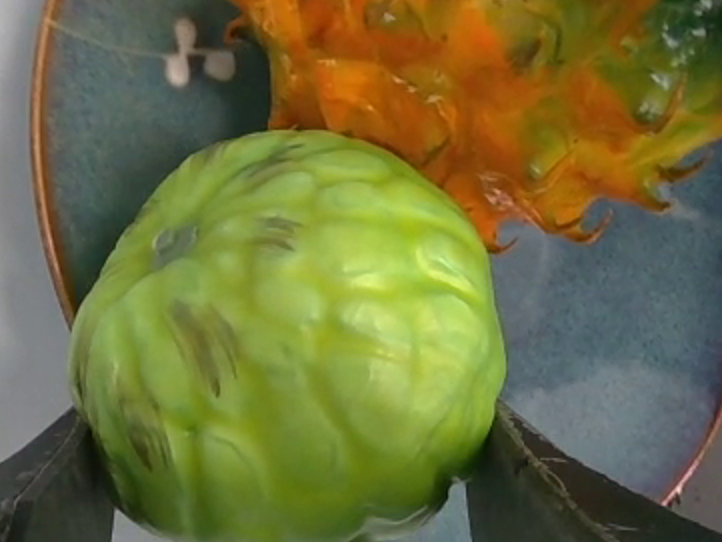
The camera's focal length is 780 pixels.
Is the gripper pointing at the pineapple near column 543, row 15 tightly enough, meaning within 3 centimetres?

no

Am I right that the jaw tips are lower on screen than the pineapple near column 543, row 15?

yes

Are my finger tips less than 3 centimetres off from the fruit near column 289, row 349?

no

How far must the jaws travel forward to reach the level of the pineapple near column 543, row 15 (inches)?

1.1 inches

